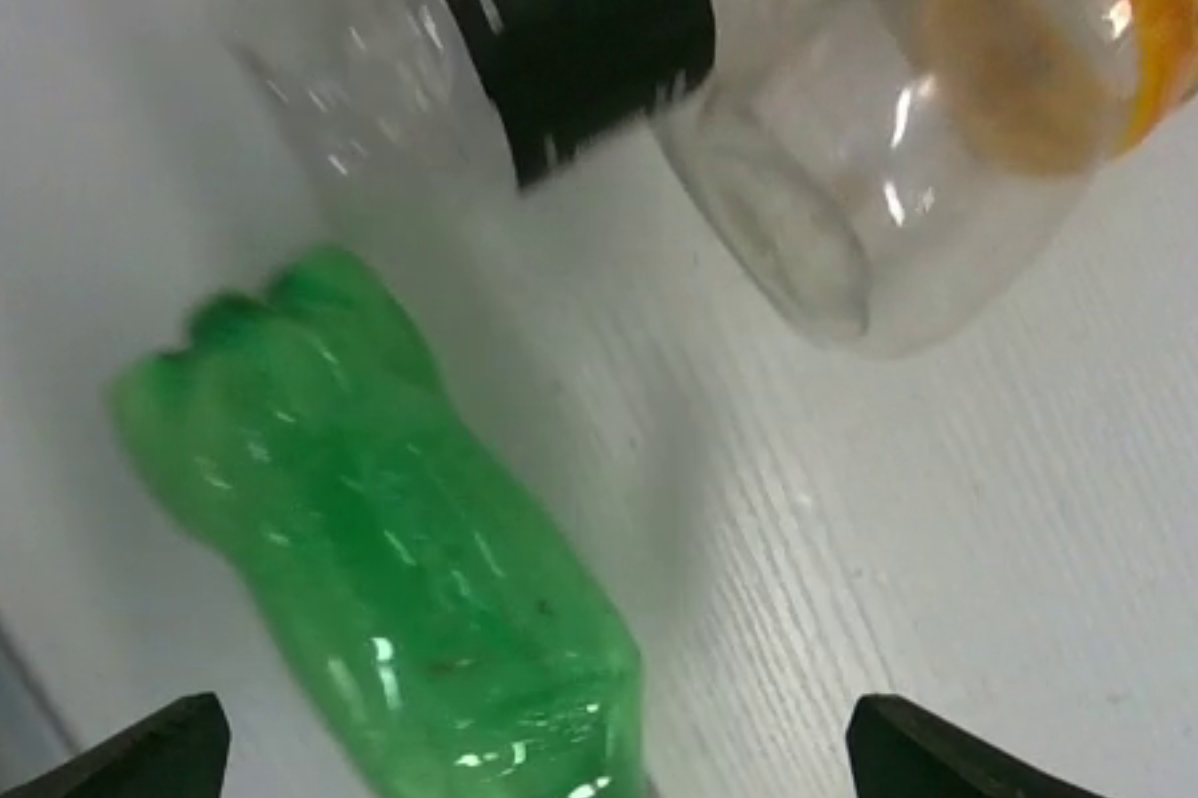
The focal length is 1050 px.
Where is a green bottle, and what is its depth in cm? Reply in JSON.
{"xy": [441, 623], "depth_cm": 19.7}
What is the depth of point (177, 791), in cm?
13.1
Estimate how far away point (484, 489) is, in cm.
20.4
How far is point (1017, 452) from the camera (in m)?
0.241
